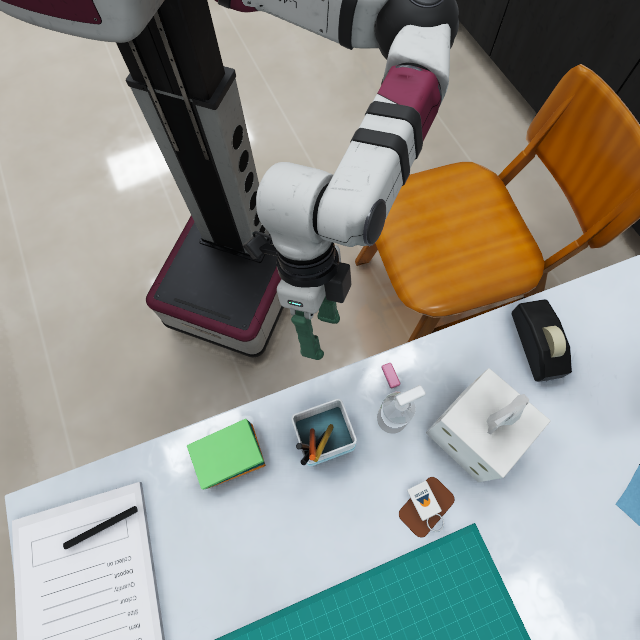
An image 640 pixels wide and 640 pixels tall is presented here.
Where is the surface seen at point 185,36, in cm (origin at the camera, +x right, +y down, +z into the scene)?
(-23.4, -49.3, 82.0)

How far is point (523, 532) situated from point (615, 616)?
16.5cm

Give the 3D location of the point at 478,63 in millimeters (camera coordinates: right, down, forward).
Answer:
(727, -1176, 2161)

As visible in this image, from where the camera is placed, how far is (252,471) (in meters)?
0.80

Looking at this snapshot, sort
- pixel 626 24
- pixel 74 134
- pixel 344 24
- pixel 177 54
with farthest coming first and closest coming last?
1. pixel 74 134
2. pixel 626 24
3. pixel 177 54
4. pixel 344 24

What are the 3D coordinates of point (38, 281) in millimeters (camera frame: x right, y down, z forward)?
(-1070, -146, 1793)

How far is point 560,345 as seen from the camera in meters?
0.79

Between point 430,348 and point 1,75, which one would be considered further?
point 1,75

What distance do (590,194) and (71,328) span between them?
170.9cm

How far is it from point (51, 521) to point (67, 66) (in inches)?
87.84

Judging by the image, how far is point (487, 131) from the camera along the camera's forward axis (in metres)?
2.01

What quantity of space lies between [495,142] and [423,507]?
1.72 meters

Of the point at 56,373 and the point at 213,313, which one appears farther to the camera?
the point at 56,373

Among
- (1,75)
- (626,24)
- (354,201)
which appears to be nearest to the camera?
(354,201)

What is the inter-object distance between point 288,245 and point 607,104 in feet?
3.37

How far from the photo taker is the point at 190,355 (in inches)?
65.67

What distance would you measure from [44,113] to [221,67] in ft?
5.28

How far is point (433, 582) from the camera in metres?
0.73

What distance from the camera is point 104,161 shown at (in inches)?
78.77

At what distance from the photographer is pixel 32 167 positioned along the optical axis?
199.8 centimetres

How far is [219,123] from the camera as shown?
0.99 meters

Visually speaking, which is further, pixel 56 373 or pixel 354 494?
pixel 56 373

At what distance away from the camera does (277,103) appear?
82.66 inches
